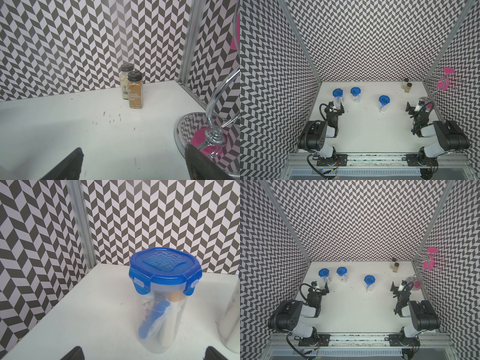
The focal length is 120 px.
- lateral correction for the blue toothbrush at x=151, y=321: Right.
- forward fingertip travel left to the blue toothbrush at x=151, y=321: 0.067 meters.
